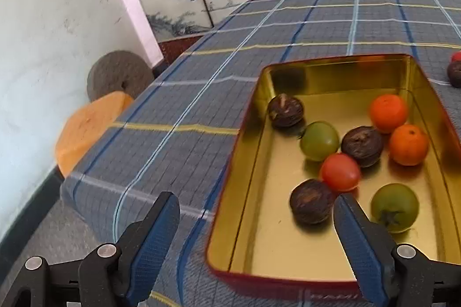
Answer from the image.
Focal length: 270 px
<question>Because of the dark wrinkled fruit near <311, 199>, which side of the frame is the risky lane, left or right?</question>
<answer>Right.</answer>
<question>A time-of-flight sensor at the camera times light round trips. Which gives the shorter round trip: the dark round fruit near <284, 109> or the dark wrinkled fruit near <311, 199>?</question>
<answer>The dark wrinkled fruit.</answer>
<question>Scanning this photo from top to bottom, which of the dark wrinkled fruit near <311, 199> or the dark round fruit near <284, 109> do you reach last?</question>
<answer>The dark wrinkled fruit.</answer>
